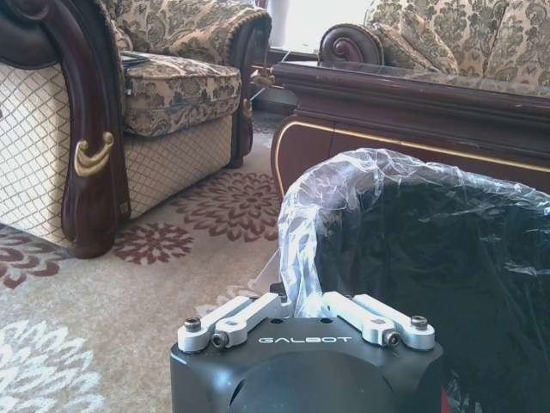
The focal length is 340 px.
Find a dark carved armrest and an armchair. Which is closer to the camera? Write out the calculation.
Dark carved armrest: at (346, 42), depth ≈ 169.0 cm
Armchair: at (104, 137), depth ≈ 79.1 cm
Depths: 79.1 < 169.0
Closer to the camera: armchair
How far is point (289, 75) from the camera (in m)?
0.609
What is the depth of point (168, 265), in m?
0.893
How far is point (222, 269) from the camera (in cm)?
90.5
